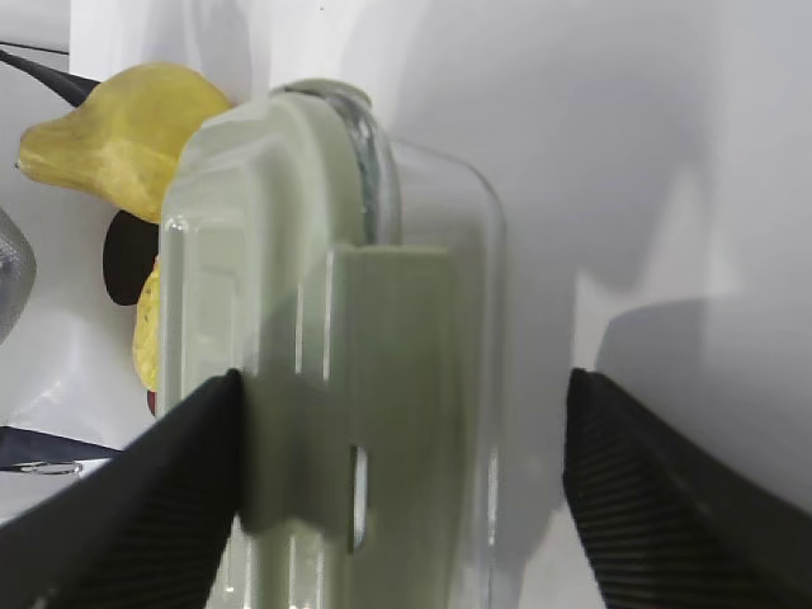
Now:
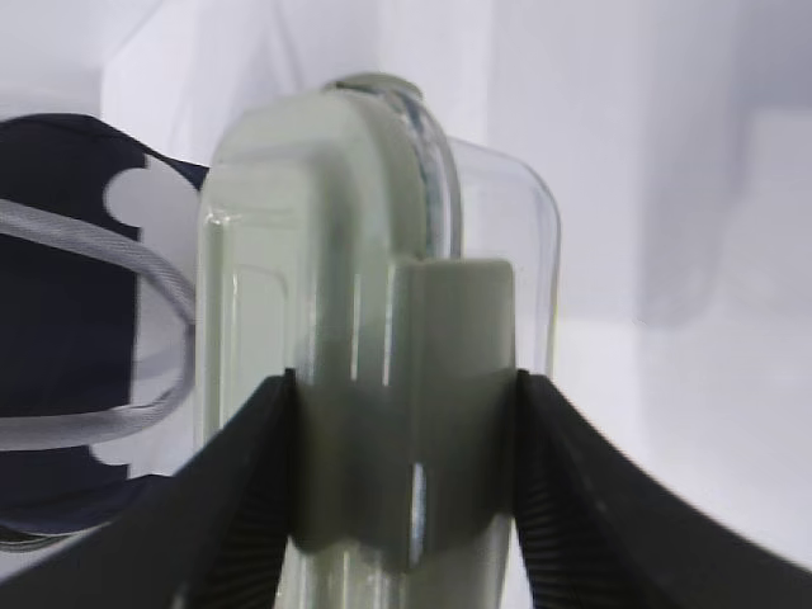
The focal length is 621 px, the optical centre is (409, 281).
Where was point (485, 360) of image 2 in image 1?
moved
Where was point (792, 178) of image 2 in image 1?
[606, 75]
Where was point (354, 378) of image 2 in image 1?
moved
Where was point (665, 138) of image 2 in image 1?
[467, 19]
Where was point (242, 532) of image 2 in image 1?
on the gripper
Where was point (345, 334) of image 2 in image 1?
moved
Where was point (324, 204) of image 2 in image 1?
moved
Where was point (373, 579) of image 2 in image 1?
moved
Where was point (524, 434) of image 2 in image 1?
on the gripper
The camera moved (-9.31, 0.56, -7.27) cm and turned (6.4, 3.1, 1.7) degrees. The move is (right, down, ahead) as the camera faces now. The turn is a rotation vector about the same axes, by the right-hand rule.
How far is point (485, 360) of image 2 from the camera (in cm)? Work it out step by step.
Same point in image 1: it moved, so can't triangulate
Estimated depth ≈ 10.0 cm
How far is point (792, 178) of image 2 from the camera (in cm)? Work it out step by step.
Same point in image 1: (606, 75)
Lens distortion: small
With the camera's turn undone = (606, 75) rotated by (-6.4, -3.1, -1.7) degrees = (559, 147)
Disparity in x = 559 - 792 = -233 px
Pixels from centre = 559 - 409 = 150 px
Depth = (focal length * move right - pixels from centre * move ahead) / disparity = (621 * (-9.31) - 150 * (-7.27)) / (-233) = (-5781.51 - (-1090.5)) / (-233) = -4691.01 / (-233) = 20.1 cm
